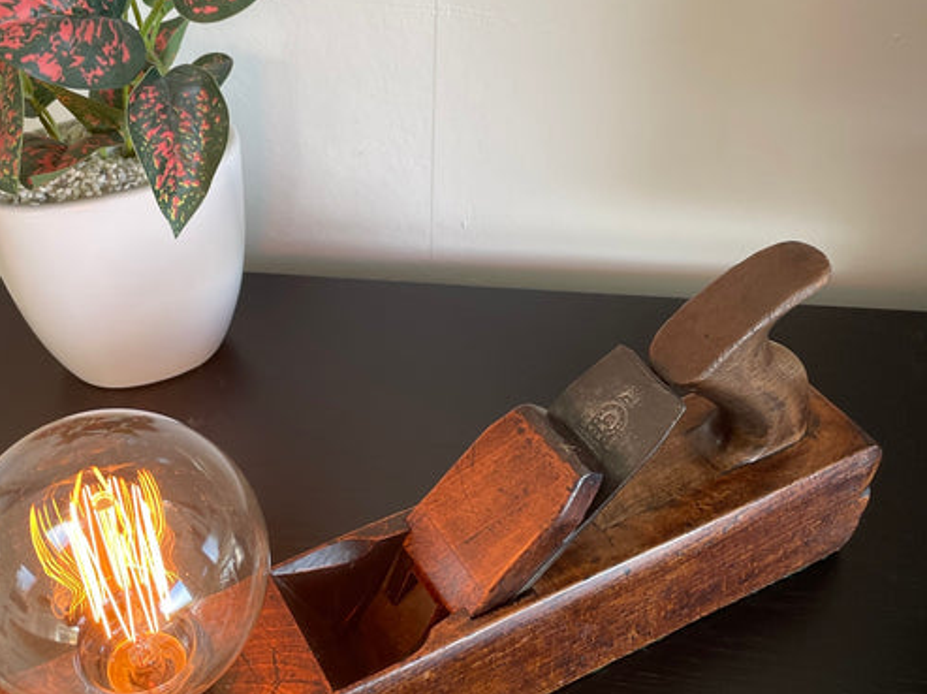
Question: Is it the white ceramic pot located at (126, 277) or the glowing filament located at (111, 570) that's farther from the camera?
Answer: the white ceramic pot

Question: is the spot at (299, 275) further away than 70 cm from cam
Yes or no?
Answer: yes

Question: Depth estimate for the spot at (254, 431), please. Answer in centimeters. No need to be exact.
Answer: 88 cm

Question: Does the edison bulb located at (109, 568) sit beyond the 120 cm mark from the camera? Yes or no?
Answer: no

